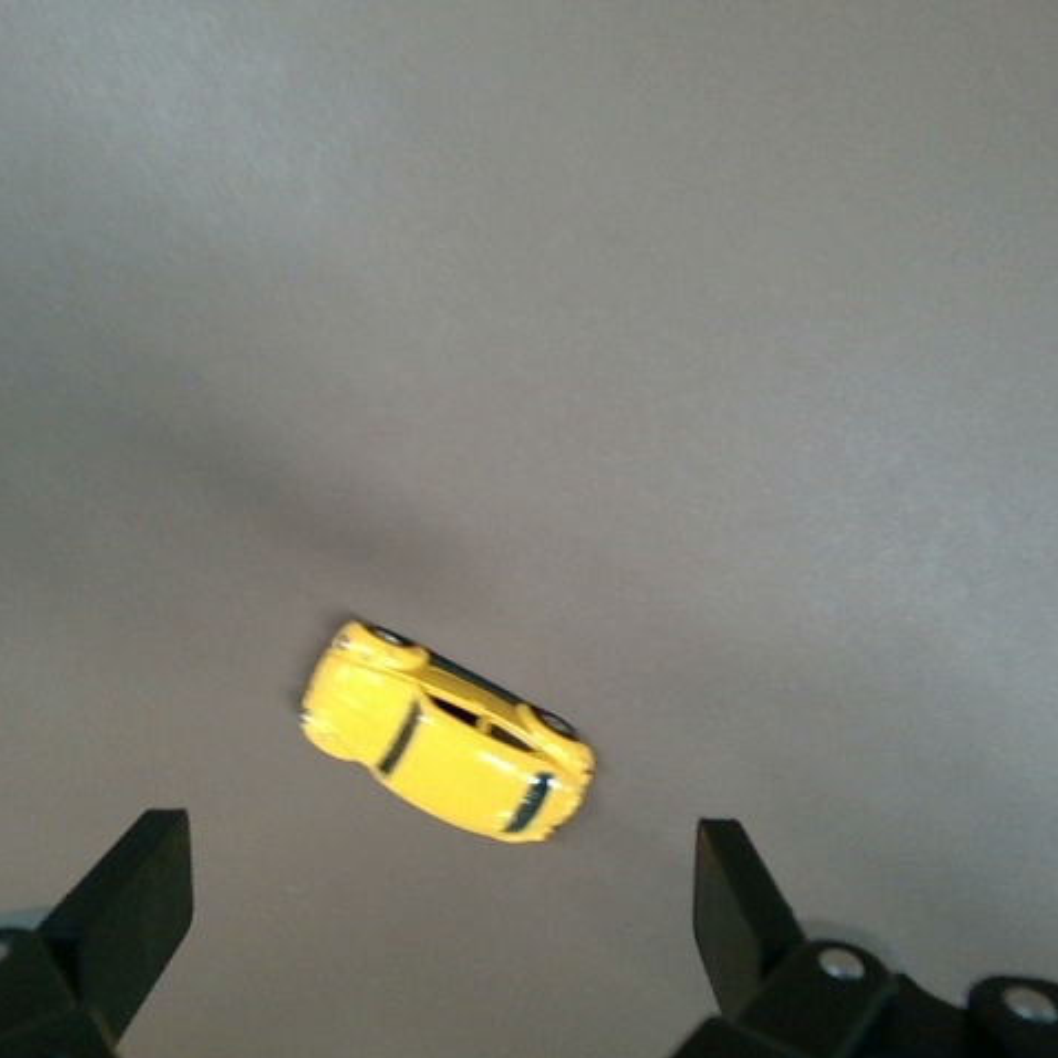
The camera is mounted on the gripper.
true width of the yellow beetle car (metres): 0.052
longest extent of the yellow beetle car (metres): 0.104
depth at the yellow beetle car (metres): 0.288
